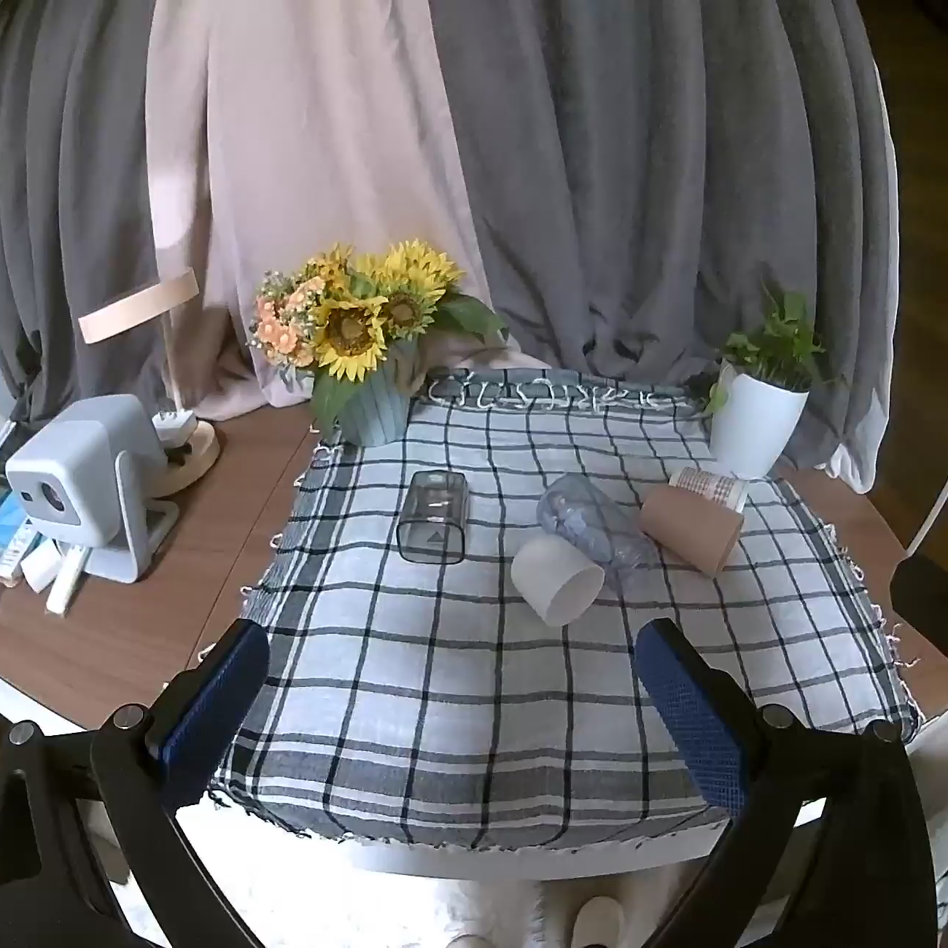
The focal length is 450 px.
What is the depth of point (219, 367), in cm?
72.8
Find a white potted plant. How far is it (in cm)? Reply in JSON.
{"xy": [767, 376], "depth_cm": 49.0}
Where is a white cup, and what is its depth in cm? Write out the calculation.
Location: (552, 574)
Edges: (529, 603), (580, 552)
Size in pixels = sqrt((580 - 529)^2 + (603 - 552)^2) = 72 px
True size: about 6.2 cm
Distance from the camera = focal length * true size / size in pixels = 450 * 6.2 / 72 = 38.8 cm
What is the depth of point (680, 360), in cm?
66.7
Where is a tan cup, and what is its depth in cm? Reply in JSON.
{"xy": [702, 531], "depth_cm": 40.4}
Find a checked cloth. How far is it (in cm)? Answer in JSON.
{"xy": [418, 709], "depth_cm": 32.9}
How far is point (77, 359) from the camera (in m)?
0.59
